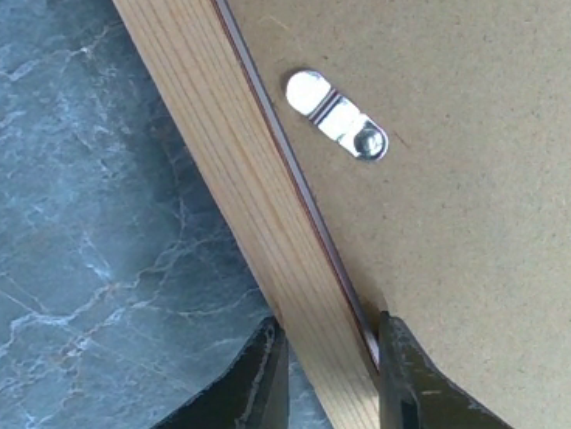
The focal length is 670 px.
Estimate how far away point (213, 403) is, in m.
0.095
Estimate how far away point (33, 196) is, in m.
0.135
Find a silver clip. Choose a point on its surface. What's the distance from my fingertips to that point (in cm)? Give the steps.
Where the fingertips would meet: at (335, 331), depth ~ 14.9 cm
Silver clip: at (317, 101), depth ~ 13.4 cm
Ahead = object depth - fingertip depth = 13.4 - 14.9 = -1.5 cm
Right of the fingertips ~ -0.3 cm
Down from the fingertips ~ -4.7 cm
Distance = sqrt(ahead**2 + right**2 + down**2) = sqrt((-1.5)**2 + (-0.3)**2 + (-4.7)**2) = 4.9 cm
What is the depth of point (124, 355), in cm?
15.5
